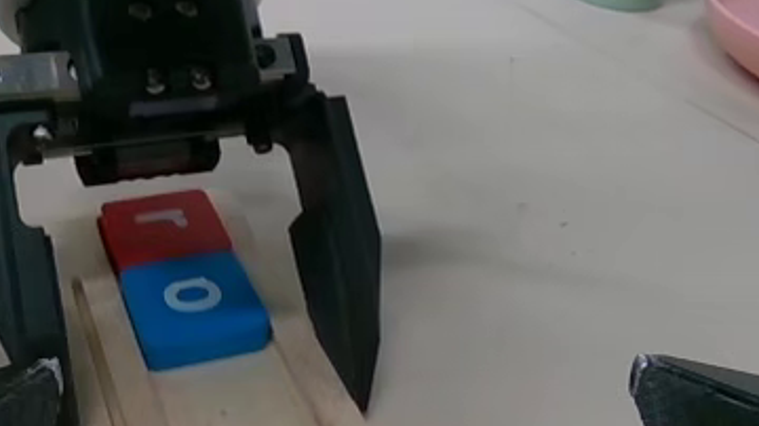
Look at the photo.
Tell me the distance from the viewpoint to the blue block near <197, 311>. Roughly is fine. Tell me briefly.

The camera is separated from the blue block near <197, 311> by 20 cm.

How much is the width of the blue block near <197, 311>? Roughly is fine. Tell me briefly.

A grasp on the blue block near <197, 311> requires a jaw opening of about 3 cm.

